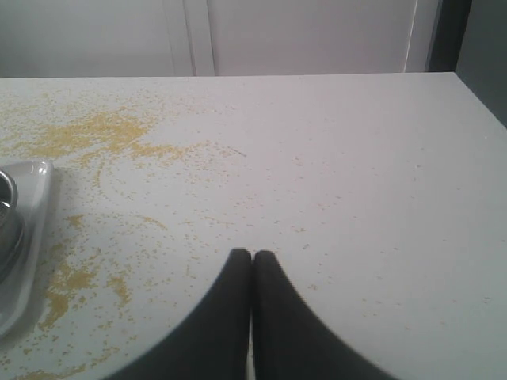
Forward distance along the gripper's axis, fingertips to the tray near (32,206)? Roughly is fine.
29cm ahead.
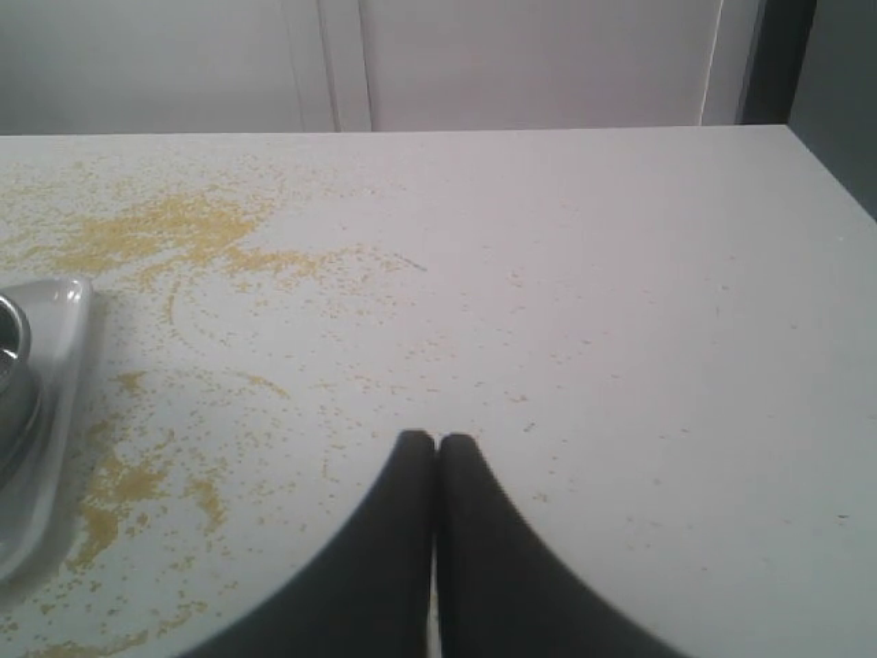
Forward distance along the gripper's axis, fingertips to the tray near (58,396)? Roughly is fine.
25cm ahead.
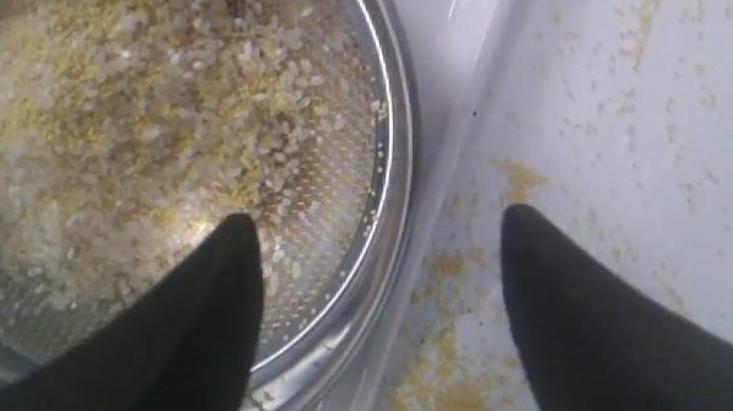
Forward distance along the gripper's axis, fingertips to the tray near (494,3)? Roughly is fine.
12cm ahead.
